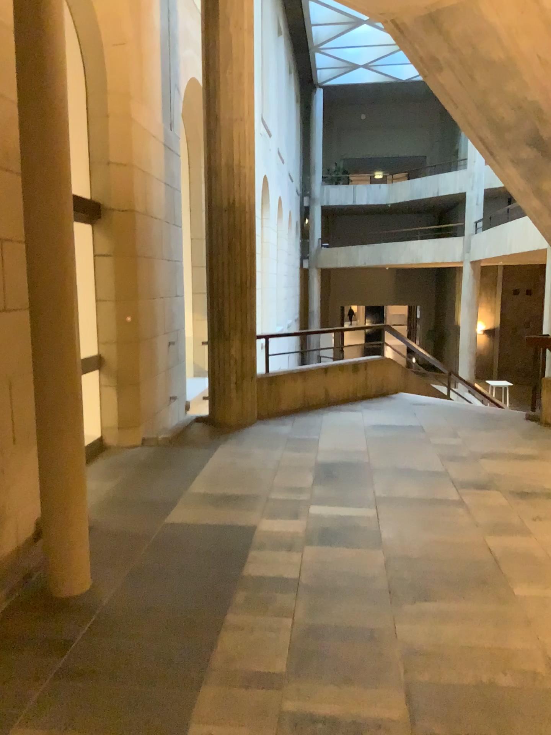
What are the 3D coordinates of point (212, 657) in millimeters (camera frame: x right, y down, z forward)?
(-252, 1210, 2488)

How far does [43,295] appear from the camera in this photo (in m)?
2.88

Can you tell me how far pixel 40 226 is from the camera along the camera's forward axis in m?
2.86

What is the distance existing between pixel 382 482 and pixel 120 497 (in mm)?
1930

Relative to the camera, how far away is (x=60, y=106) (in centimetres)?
274

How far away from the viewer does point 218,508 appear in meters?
4.12

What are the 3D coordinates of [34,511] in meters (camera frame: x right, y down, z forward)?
(-1.41, 0.89, 3.61)

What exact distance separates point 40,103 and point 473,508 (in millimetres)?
3497

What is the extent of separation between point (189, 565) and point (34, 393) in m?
1.22

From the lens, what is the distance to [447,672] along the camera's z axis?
241 cm

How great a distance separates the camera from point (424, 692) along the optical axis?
2289mm

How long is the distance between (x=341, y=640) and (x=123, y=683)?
0.90 metres

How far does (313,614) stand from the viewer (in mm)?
2807

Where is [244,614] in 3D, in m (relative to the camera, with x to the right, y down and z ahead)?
(-0.14, 1.17, 2.80)

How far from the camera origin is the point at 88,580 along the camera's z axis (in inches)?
121

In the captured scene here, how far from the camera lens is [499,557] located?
3.40 m

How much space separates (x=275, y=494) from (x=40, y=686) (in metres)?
2.30
